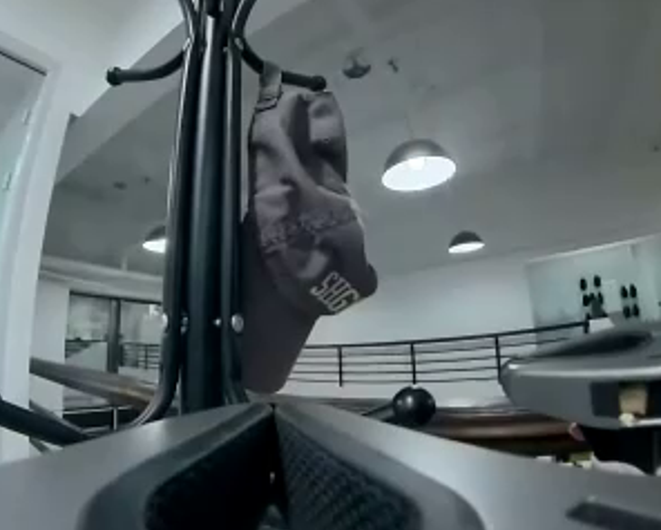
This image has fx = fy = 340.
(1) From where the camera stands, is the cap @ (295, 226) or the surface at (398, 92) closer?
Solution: the cap @ (295, 226)
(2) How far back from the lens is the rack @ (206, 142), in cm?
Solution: 22.9 centimetres
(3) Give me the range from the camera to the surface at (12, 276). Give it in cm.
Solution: 94.9 centimetres
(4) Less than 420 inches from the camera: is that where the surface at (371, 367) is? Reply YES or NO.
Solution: YES
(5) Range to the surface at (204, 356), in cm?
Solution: 19.9 centimetres
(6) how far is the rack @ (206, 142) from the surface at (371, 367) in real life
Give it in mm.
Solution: 6434 millimetres
